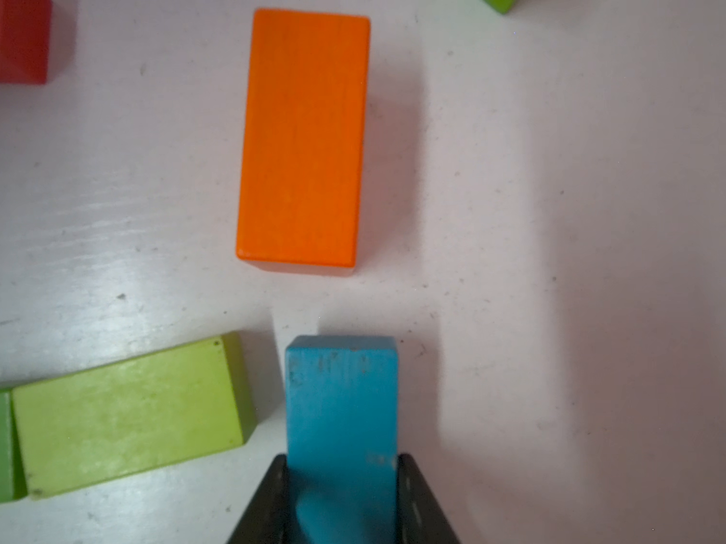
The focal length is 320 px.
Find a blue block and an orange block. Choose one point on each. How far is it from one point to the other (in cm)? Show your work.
Blue block: at (340, 369), depth ≈ 8.3 cm
Orange block: at (308, 61), depth ≈ 8.1 cm
Difference across the image ≈ 7.3 cm
Depth difference = 8.3 - 8.1 = 0.2 cm
Straight-line distance = √(difference across the image² + depth difference²) = √(7.3² + 0.2²) = 7.3 cm
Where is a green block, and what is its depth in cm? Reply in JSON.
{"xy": [157, 410], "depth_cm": 9.1}
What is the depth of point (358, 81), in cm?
8.1
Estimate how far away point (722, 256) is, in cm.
11.1
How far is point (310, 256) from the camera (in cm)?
7.9
